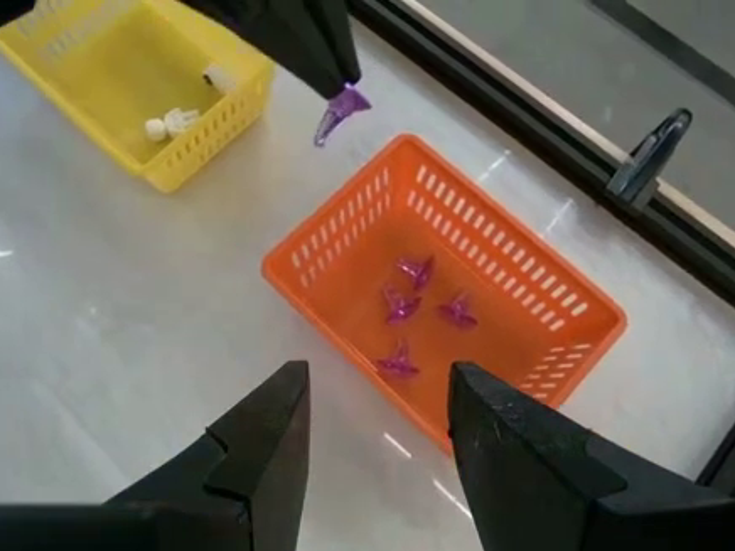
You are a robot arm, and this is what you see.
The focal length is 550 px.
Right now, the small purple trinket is 11.9 cm from the gripper tips.
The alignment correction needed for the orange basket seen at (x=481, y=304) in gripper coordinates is 7.2 cm to the right and 5.9 cm down.
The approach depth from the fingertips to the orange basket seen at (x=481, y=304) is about 20.9 cm.
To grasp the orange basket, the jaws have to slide right.
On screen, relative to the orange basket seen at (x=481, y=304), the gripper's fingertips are lower.
